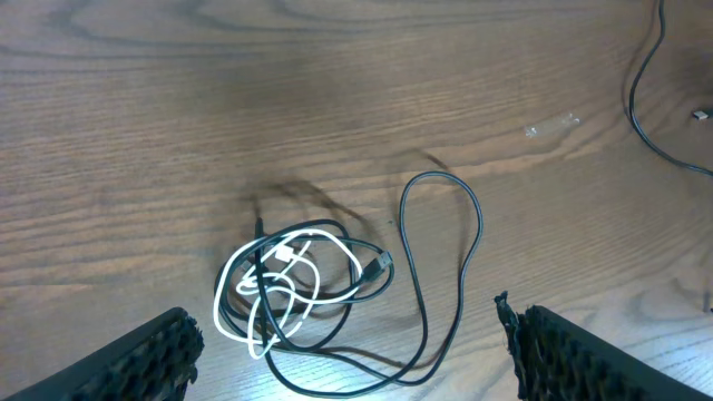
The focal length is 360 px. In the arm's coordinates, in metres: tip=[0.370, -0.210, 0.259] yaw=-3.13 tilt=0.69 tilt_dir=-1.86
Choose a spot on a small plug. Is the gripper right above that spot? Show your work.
Small plug: pixel (382, 262)
Where the gripper would land: (294, 290)
Error right in the image ≈ 0.070 m
Error up in the image ≈ 0.025 m
Image right, in the arm's axes = (cos(yaw), sin(yaw)) = (cos(-3.13), sin(-3.13)) = (-1.000, -0.012)
Image up, in the arm's axes = (-sin(yaw), cos(yaw)) = (0.012, -1.000)
Move = error right · image right + error up · image up = 0.070 · (-1.000, -0.012) + 0.025 · (0.012, -1.000) = (-0.070, -0.026) m
New position = tip + move = (0.370, -0.210) + (-0.070, -0.026) = (0.300, -0.236) m
Distance to move = √((-0.070)² + (-0.026)²) = 0.075 m
Lined up (within 0.02 m)? 0.075 ≥ 0.02, so no
